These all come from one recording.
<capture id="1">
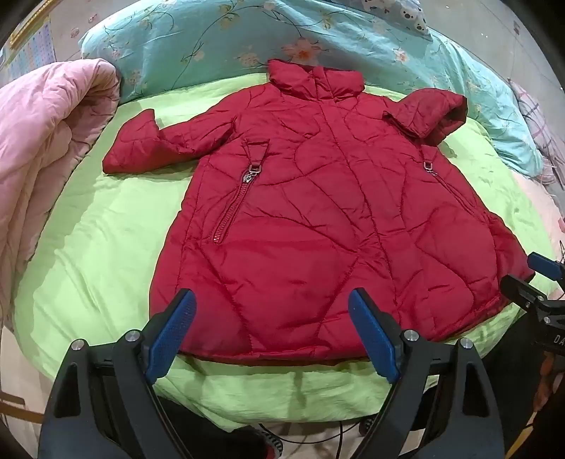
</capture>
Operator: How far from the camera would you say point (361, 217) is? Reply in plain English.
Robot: Roughly 23.7 cm from the viewpoint.
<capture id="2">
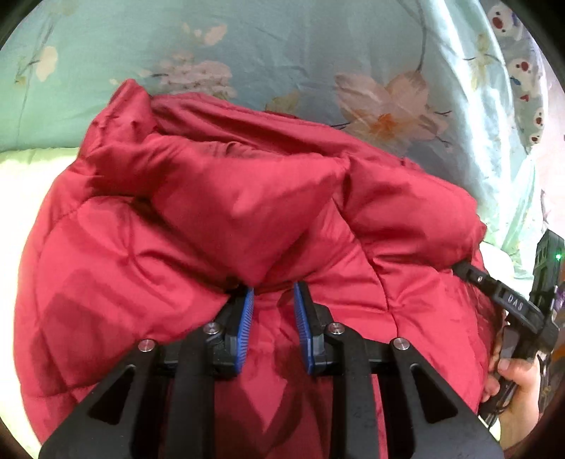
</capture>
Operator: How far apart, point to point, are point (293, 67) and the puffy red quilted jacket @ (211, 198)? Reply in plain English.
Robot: They're about 10.4 cm apart.
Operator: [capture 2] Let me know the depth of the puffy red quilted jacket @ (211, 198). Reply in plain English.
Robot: The camera is 8.6 cm from the puffy red quilted jacket @ (211, 198).
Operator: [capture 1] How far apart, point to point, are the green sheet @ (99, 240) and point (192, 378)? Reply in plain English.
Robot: I'd say 27.9 cm.
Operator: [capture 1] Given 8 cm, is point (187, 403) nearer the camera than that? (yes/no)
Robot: No.
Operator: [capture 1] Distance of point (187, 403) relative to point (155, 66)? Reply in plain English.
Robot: 74.4 cm
